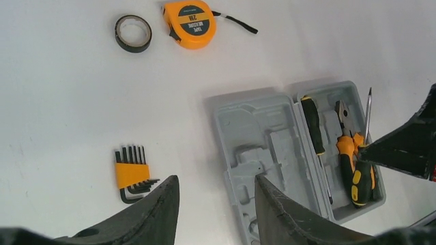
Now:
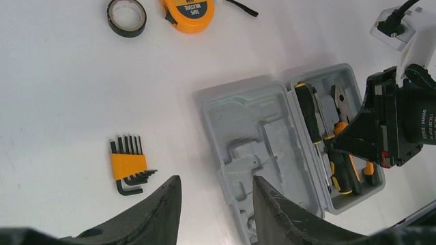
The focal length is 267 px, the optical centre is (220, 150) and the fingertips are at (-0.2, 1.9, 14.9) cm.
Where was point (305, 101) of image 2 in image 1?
[310, 113]
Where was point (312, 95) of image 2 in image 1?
[317, 108]
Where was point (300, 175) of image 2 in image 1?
[302, 184]
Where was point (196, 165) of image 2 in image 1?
[202, 168]
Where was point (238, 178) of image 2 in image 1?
[242, 182]
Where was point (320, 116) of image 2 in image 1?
[324, 129]
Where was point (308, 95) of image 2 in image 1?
[314, 108]
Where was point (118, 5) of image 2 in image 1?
[125, 23]
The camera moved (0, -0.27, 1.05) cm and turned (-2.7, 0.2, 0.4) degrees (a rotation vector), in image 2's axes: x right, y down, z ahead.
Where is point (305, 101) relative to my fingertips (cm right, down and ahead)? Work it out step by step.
Same point in image 1: (310, 113)
Lens distortion: small
Without the rotation = (310, 113) rotated by (2.7, -0.2, -0.4) degrees = (309, 100)
Shift in x = 309 - 305 = 4 px, too small to triangulate
Depth: about 35.9 cm
Right of the camera = (x - centre x) * depth / focal length = (305 - 220) * 35.9 / 267 = 11.4 cm
Down from the camera = (y - centre y) * depth / focal length = (101 - 150) * 35.9 / 267 = -6.6 cm
From the fingertips = (right, down, depth) - fingertips = (11.4, -6.6, 35.9) - (-0.2, 1.9, 14.9) = (11.6, -8.5, 21.0) cm
Between the fingers? no
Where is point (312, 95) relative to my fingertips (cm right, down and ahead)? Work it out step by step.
Same point in image 1: (317, 108)
Lens distortion: small
Without the rotation = (317, 108) rotated by (2.7, -0.2, -0.4) degrees = (316, 94)
Shift in x = 316 - 312 = 4 px, too small to triangulate
Depth: about 36.3 cm
Right of the camera: about 12.7 cm
Down from the camera: about -7.6 cm
From the fingertips = (right, down, depth) - fingertips = (12.7, -7.6, 36.3) - (-0.2, 1.9, 14.9) = (12.9, -9.5, 21.4) cm
Between the fingers? no
